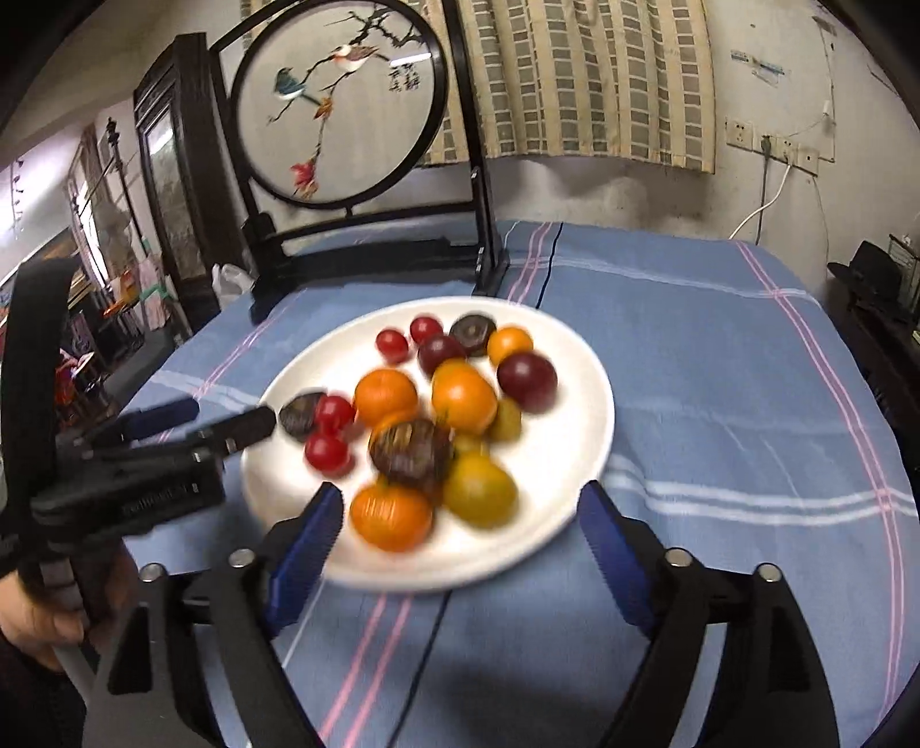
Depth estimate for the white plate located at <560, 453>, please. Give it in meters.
0.211 meters.

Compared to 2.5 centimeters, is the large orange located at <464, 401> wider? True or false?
true

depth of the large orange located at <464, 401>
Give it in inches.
The camera is 8.0 inches from the large orange located at <464, 401>.

